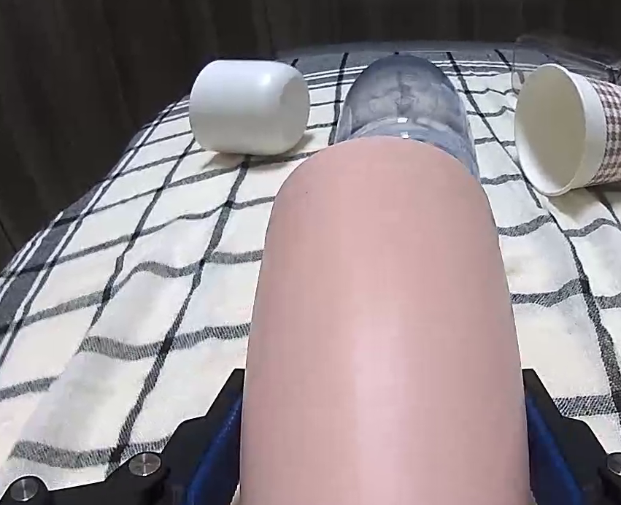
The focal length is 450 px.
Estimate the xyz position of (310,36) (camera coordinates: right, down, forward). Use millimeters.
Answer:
(-11, -403, 773)

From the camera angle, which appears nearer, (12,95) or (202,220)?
(202,220)

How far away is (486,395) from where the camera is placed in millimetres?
77

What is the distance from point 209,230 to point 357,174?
0.144 meters

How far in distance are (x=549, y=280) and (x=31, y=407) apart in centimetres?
22.8

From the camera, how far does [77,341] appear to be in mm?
188

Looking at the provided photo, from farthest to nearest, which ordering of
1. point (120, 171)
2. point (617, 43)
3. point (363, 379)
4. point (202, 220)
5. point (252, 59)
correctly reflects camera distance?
point (252, 59)
point (617, 43)
point (120, 171)
point (202, 220)
point (363, 379)

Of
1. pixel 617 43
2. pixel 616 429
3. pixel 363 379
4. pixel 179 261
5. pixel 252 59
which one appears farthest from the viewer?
pixel 252 59

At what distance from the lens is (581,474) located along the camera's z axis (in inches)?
2.47

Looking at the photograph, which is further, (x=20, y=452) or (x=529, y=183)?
(x=529, y=183)

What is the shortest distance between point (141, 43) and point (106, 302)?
842 mm

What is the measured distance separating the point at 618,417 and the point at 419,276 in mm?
92

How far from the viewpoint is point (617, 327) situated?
140 mm

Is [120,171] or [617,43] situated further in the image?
[617,43]

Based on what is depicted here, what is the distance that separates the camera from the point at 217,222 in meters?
0.244

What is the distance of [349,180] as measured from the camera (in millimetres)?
110

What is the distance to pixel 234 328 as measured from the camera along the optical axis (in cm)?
17.8

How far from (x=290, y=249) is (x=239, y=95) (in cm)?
19.3

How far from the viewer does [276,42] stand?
0.795 m

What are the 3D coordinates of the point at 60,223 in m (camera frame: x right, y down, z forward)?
(-0.181, -0.021, 0.287)

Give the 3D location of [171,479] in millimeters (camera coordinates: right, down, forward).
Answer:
(-27, 41, 73)

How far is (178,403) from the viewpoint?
0.152m

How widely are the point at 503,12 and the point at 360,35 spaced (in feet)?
0.860
